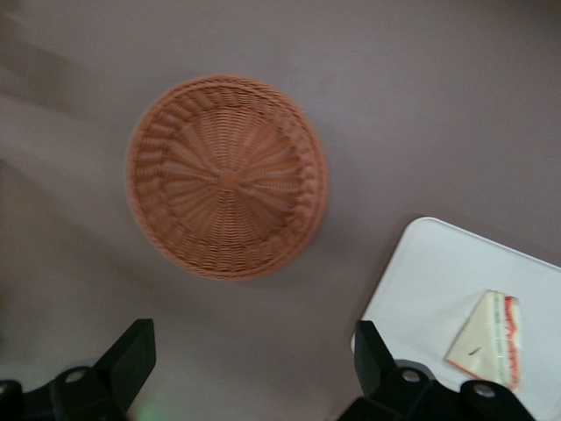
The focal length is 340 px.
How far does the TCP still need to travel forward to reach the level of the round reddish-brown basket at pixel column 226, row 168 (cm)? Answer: Around 37.2 cm forward.
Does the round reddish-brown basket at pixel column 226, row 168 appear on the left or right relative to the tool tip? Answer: Left.
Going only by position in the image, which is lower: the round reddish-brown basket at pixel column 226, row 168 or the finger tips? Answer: The finger tips are lower in the image.
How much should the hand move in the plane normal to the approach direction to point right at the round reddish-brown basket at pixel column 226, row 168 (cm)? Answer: It's 7.2 cm left and 6.2 cm up in the gripper's frame.
